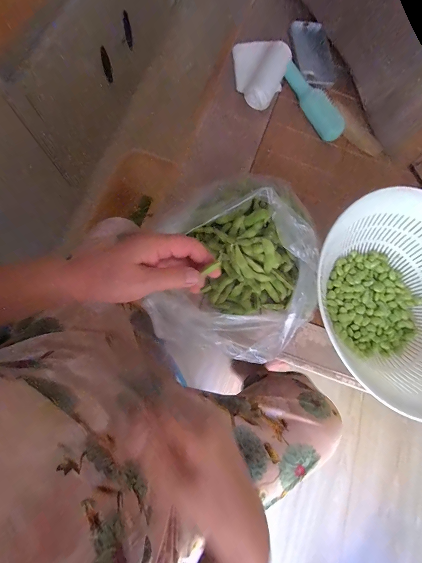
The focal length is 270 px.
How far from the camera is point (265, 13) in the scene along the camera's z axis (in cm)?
52.3

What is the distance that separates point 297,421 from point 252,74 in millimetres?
596

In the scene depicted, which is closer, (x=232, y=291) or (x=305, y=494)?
(x=232, y=291)

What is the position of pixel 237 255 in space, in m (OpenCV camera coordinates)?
(0.036, -0.034, 0.359)

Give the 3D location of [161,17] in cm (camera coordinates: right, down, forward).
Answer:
(-6.6, -35.2, 35.7)

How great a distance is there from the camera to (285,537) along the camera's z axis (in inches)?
31.03

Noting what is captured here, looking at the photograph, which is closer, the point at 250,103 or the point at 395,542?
the point at 250,103

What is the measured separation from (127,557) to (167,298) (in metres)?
0.254

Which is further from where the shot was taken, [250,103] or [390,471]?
[390,471]

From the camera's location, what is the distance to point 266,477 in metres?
0.371

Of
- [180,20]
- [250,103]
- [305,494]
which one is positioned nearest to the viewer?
[180,20]

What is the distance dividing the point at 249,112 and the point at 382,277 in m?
0.366

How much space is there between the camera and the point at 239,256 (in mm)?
359

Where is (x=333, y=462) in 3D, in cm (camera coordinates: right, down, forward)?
(37.4, 55.5, 82.0)

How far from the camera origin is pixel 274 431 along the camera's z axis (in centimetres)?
39.7

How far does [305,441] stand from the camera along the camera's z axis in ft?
1.261

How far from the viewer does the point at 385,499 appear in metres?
0.838

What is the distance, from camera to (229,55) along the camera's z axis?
19.79 inches

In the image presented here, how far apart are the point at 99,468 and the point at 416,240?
0.508m

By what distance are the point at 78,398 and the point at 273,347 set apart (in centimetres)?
25.5

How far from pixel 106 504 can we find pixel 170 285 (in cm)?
19.6

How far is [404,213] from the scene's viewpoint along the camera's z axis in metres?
0.386

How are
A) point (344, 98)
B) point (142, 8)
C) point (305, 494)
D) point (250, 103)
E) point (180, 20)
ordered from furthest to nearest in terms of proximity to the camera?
point (305, 494)
point (344, 98)
point (250, 103)
point (180, 20)
point (142, 8)
